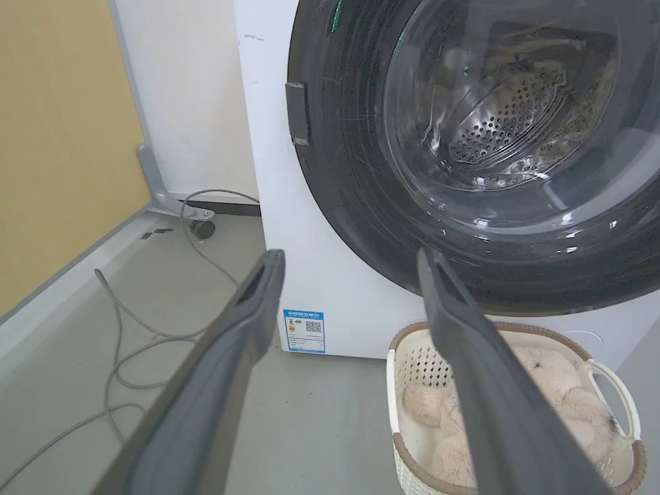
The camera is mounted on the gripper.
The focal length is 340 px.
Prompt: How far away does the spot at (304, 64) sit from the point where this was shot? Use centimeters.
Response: 32.2 centimeters

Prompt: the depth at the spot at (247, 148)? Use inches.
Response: 38.7 inches

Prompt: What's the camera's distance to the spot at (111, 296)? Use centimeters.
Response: 84.3 centimeters

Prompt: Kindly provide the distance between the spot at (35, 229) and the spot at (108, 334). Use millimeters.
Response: 271 millimeters

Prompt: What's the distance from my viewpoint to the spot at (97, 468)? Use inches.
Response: 20.7 inches

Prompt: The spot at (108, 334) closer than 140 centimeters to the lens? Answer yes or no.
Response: Yes

